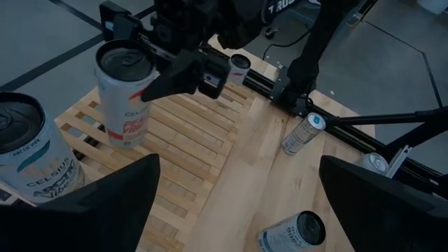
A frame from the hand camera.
Question: How far in front of the end effector tip, along its axis, is the lid at (22, 118) in inches? Leave out the unit.
Answer: 2.4

Question: sideways and vertical correction to aim the gripper at the lid at (22, 118) in inches? Leave out the unit. Use signs: + is right and down.
Answer: (-6.3, -0.2)

